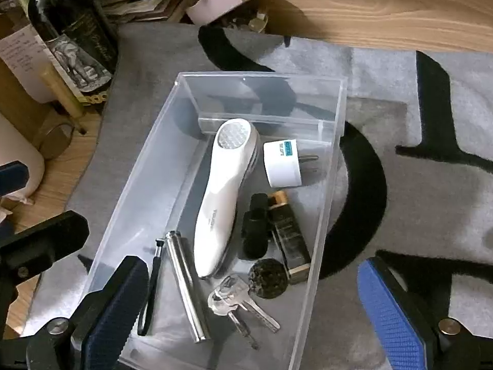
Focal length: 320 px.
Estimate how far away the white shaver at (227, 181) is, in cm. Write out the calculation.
Physical size ≈ 14.7 cm
Edges: (207, 276), (241, 119)
Size in pixels = √((241 − 207)² + (276 − 119)²) = 161 px
Distance = focal length × physical size / size in pixels = 320 × 14.7 / 161 = 29.2 cm
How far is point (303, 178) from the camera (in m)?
0.295
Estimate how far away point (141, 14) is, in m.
0.315
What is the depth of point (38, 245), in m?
0.105
